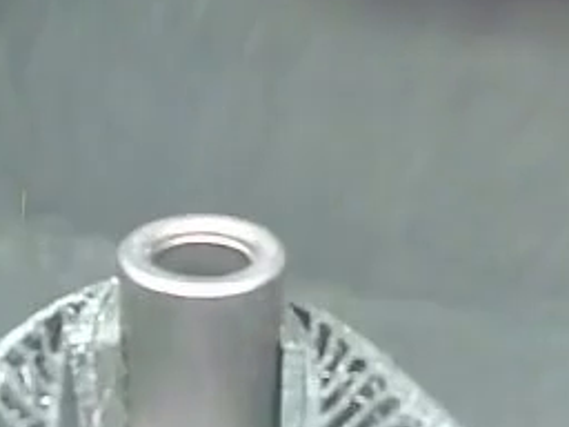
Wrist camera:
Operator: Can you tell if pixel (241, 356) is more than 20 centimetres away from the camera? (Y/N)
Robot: N
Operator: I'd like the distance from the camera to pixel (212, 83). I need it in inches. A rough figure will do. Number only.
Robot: 11
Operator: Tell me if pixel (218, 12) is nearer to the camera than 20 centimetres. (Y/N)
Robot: N
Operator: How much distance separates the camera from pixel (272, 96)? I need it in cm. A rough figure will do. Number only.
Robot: 28
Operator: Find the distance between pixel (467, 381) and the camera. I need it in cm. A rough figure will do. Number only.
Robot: 26
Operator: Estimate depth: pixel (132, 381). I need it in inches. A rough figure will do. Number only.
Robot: 5
